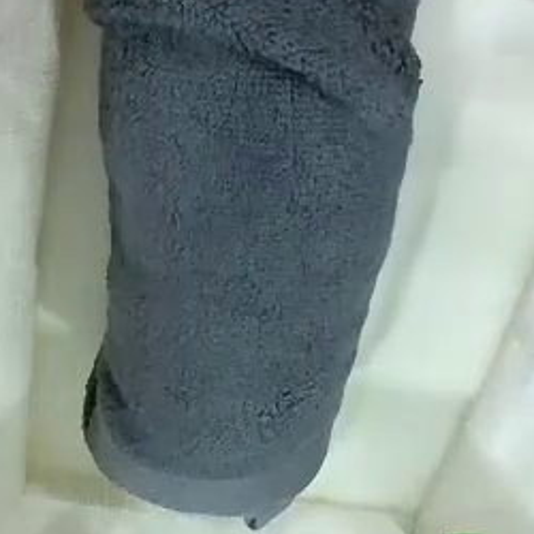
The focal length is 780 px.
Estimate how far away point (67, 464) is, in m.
0.318
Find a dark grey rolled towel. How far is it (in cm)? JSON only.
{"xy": [253, 180], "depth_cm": 17.0}
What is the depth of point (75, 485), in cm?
32.1
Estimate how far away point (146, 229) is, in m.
0.185
